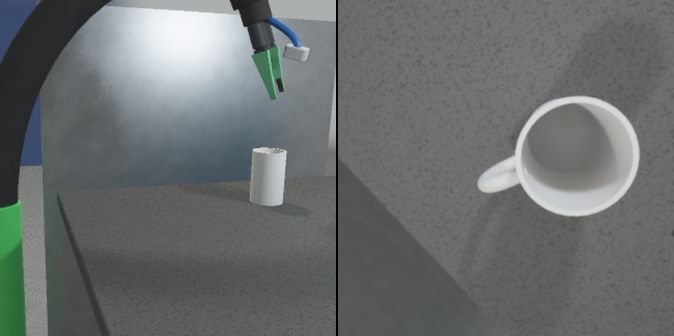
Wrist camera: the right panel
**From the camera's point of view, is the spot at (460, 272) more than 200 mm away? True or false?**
true

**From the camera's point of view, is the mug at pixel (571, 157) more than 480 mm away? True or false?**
false

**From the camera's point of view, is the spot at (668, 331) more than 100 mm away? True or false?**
true

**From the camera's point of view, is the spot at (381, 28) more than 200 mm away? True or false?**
true

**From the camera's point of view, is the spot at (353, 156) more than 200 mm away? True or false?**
true

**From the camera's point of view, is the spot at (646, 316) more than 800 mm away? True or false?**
false

